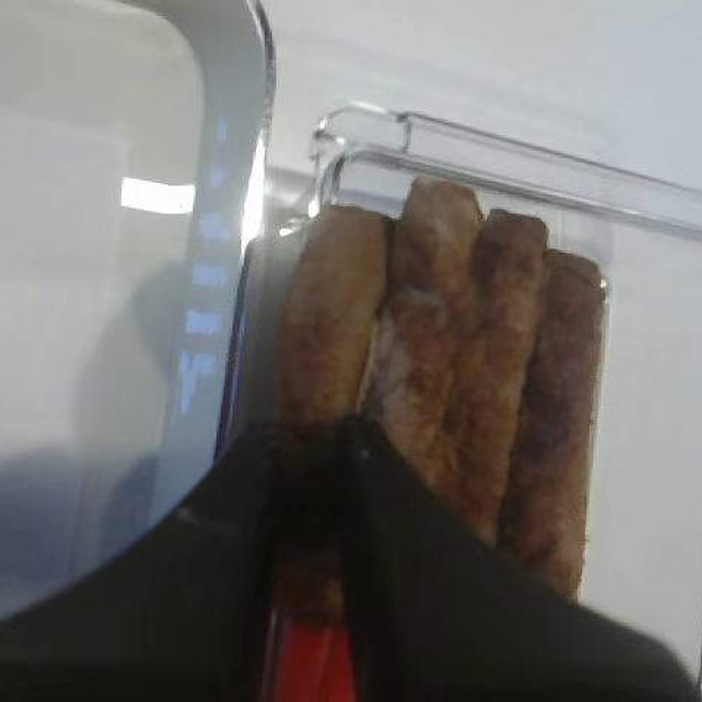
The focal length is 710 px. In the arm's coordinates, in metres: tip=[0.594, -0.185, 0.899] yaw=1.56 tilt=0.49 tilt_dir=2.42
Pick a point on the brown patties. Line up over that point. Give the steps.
Brown patties: pixel (483, 382)
Going straight down, the gripper lands at: (309, 475)
Offset right in the picture ~ 0.035 m
Offset up in the picture ~ 0.015 m
Picture right, in the arm's axes = (cos(yaw), sin(yaw)) = (cos(1.56), sin(1.56)) = (0.011, 1.000)
Picture up, in the arm's axes = (-sin(yaw), cos(yaw)) = (-1.000, 0.011)
Move = offset right * picture right + offset up * picture up = 0.035 * (0.011, 1.000) + 0.015 * (-1.000, 0.011) = (-0.015, 0.035) m
New position = tip + move = (0.594, -0.185) + (-0.015, 0.035) = (0.579, -0.150) m
Distance to move = sqrt((-0.015)**2 + 0.035**2) = 0.038 m
Lined up already (within 0.02 m)? 0.038 >= 0.02, so no
